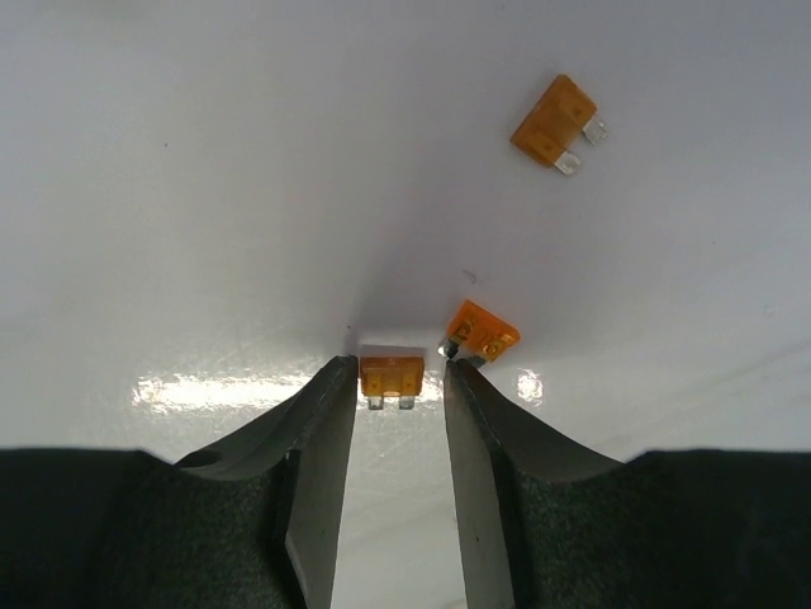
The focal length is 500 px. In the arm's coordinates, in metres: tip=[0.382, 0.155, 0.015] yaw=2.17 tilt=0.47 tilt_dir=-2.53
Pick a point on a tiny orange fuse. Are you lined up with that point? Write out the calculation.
Tiny orange fuse: pixel (477, 336)
Where the gripper would land: (390, 368)
Gap right in the image ≈ 0.026 m
Gap up in the image ≈ 0.009 m
Image right, in the arm's axes = (cos(yaw), sin(yaw)) = (cos(2.17), sin(2.17)) = (-0.564, 0.826)
Image up, in the arm's axes = (-sin(yaw), cos(yaw)) = (-0.826, -0.564)
Move = gap right * image right + gap up * image up = 0.026 * (-0.564, 0.826) + 0.009 * (-0.826, -0.564) = (-0.022, 0.016) m
Target = tip + move = (0.382, 0.155) + (-0.022, 0.016) = (0.360, 0.171) m
Length of the move = sqrt((-0.022)^2 + 0.016^2) = 0.027 m
Lined up (within 0.02 m)? 0.027 >= 0.02, so no
